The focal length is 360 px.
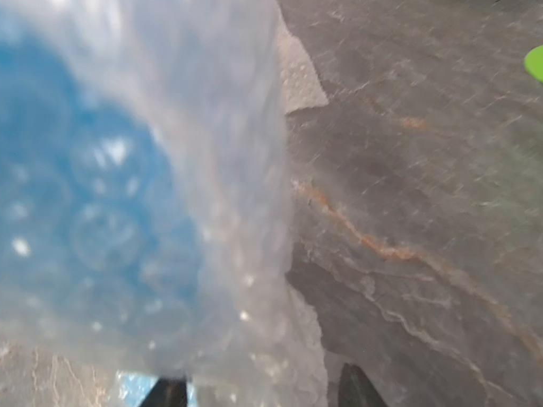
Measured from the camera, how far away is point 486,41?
0.33 metres

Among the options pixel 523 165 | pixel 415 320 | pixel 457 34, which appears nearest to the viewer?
pixel 415 320

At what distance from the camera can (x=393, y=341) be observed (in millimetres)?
172

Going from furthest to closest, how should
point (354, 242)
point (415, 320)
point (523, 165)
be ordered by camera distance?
point (523, 165), point (354, 242), point (415, 320)

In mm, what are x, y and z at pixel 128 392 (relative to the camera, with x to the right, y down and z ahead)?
(-68, 83, 171)

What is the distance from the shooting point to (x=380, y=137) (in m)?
0.26

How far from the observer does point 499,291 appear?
0.595 ft

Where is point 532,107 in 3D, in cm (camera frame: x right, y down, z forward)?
(18.7, -6.5, 26.1)

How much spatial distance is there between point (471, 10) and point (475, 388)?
352 mm

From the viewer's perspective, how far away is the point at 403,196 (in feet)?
0.74

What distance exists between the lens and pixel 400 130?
26.4cm

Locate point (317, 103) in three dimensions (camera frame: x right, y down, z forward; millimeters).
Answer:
(38, -79, 297)

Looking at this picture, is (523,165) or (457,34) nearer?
(523,165)

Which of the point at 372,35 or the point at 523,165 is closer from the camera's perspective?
the point at 523,165

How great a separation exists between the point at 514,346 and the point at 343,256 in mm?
84

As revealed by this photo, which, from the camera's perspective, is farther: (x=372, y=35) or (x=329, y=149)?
(x=372, y=35)

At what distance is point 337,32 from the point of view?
37.3 cm

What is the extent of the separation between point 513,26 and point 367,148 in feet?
0.70

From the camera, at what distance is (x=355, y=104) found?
0.952 feet

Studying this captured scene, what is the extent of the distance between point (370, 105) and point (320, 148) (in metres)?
0.06

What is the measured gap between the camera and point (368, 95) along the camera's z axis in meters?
0.30

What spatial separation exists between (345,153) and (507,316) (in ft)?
0.43

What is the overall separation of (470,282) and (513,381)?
0.04 meters
